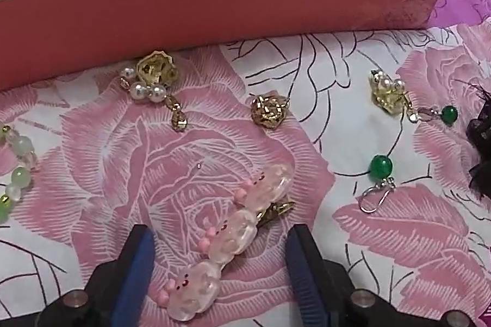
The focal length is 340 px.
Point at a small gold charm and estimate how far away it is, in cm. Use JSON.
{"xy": [269, 107], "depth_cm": 13.2}
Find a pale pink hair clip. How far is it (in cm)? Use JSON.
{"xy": [187, 294], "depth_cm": 9.2}
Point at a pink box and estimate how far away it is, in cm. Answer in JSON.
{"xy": [124, 12], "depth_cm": 10.8}
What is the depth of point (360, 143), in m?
0.126
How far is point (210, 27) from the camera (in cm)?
12.8
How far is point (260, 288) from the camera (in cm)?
9.5
